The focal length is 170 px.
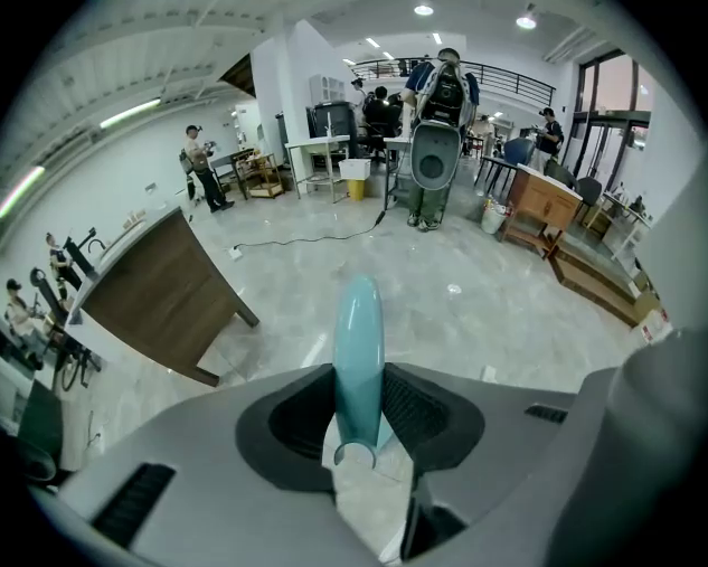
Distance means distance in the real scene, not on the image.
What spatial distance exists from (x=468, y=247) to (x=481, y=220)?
694mm

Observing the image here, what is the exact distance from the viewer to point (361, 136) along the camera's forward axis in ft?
6.966

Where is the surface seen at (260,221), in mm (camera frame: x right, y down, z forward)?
(-1126, -739, 1810)

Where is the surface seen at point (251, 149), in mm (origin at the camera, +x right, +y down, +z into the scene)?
(-1659, -2165, 2042)

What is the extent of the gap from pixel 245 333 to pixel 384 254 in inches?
43.19

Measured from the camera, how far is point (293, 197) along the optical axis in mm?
2290

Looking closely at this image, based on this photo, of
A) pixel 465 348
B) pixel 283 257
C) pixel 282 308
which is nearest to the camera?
pixel 465 348

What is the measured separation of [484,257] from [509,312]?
56.0 centimetres

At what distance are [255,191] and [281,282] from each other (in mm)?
2290

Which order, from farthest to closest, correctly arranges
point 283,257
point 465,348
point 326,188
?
point 326,188 → point 283,257 → point 465,348

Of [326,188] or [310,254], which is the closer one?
[310,254]

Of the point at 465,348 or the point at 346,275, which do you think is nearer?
the point at 465,348

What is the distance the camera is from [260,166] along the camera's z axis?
85.71 inches

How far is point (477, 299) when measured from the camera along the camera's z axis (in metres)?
0.960

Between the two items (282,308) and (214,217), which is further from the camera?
(214,217)

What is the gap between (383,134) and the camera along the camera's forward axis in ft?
6.259

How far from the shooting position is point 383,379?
0.089 metres

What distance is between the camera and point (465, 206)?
163.6cm

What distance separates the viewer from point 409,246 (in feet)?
4.407

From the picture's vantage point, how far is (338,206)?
6.366 feet

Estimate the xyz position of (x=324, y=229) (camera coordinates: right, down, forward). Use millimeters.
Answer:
(-280, -518, 1569)

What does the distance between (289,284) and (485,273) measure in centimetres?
146.5

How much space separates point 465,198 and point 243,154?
322.8 cm
